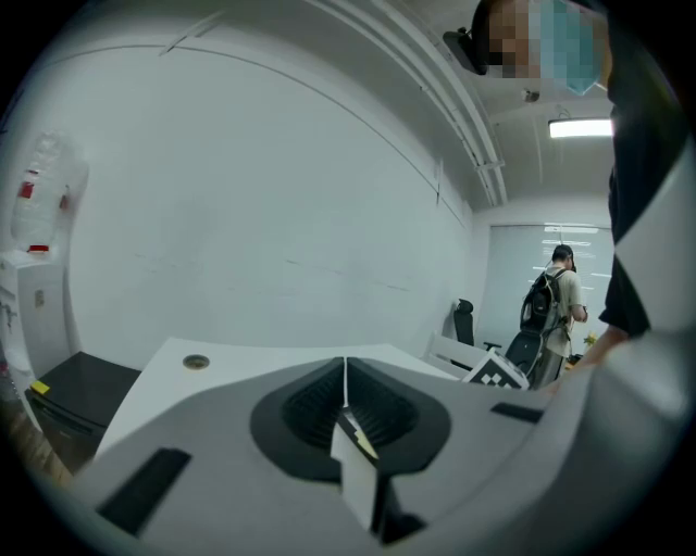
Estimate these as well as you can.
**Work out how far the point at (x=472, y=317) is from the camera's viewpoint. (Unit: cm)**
about 191 cm

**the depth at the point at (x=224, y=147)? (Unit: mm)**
about 506 mm

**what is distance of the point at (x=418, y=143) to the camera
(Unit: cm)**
about 130 cm

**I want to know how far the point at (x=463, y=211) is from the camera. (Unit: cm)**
about 202 cm

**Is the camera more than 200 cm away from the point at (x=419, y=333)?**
no

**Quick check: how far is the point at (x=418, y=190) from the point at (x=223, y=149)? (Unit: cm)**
about 142 cm

